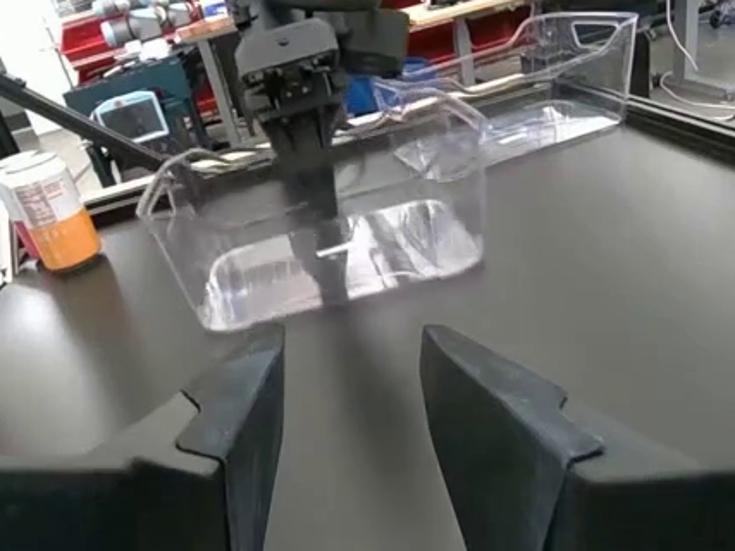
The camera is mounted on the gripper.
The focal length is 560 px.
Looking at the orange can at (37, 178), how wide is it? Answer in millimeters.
61
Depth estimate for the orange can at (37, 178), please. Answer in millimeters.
574
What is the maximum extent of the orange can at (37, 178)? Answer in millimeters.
123
